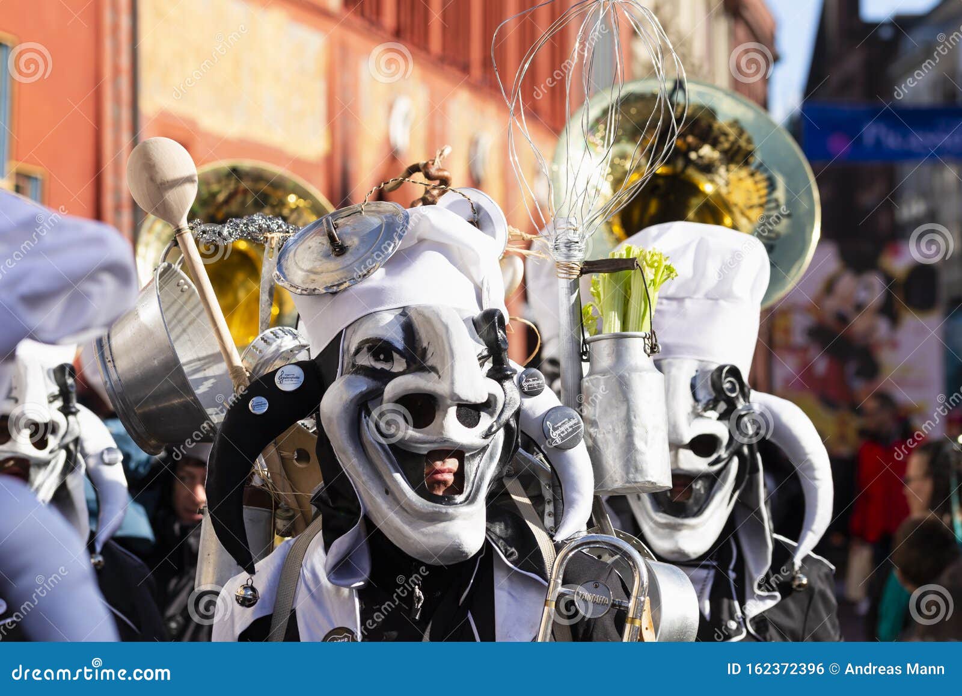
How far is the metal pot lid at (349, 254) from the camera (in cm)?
626.2
